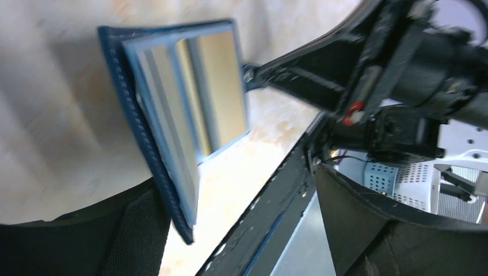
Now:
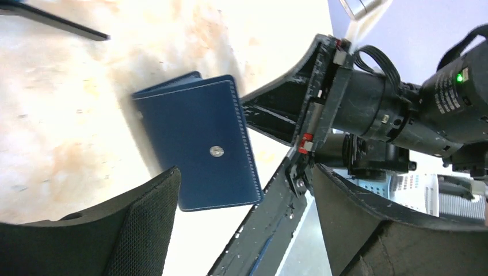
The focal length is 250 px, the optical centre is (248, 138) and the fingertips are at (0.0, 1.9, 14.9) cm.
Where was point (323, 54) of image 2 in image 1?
[392, 5]
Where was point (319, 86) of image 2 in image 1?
[382, 46]
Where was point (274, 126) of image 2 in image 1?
[315, 92]
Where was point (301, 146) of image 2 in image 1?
[349, 116]
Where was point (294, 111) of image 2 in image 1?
[343, 76]
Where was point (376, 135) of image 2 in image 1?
[435, 107]
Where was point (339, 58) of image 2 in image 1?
[417, 11]
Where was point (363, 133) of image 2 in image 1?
[421, 104]
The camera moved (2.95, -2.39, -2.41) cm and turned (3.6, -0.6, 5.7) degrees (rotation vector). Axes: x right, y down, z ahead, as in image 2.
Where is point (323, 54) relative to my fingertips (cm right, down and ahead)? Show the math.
Match in image 1: (392, 5)
Lens distortion: small
With the camera's turn undone = (392, 5) rotated by (-3.6, 0.6, -5.7) degrees = (378, 11)
Shift in x = 378 - 323 = 55 px
Pixels from centre = 378 - 248 = 130 px
Depth = (focal length × move right - pixels from centre × move ahead) / shift = (250 × 2.95 - 130 × (-2.41)) / 55 = (737.5 - (-313.3)) / 55 = 1050.8 / 55 = 19.1 cm
Right of the camera = (x - centre x) × depth / focal length = (323 - 248) × 19.1 / 250 = 5.7 cm
Down from the camera = (y - centre y) × depth / focal length = (54 - 138) × 19.1 / 250 = -6.4 cm
Offset = (right, down, depth) - fingertips = (5.7, -6.4, 19.1) - (0.0, 1.9, 14.9) = (5.7, -8.3, 4.2) cm
Is that point where the fingertips would close? no
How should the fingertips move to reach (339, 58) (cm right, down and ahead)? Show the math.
Match in image 1: (417, 11)
Lens distortion: small
With the camera's turn undone = (417, 11) rotated by (-3.6, 0.6, -5.7) degrees = (403, 14)
Shift in x = 403 - 339 = 64 px
Pixels from centre = 403 - 248 = 155 px
Depth = (focal length × move right - pixels from centre × move ahead) / shift = (250 × 2.95 - 155 × (-2.41)) / 64 = (737.5 - (-373.55)) / 64 = 1111.05 / 64 = 17.4 cm
Right of the camera = (x - centre x) × depth / focal length = (339 - 248) × 17.4 / 250 = 6.3 cm
Down from the camera = (y - centre y) × depth / focal length = (58 - 138) × 17.4 / 250 = -5.6 cm
Offset = (right, down, depth) - fingertips = (6.3, -5.6, 17.4) - (0.0, 1.9, 14.9) = (6.3, -7.5, 2.5) cm
Is that point where the fingertips would close? no
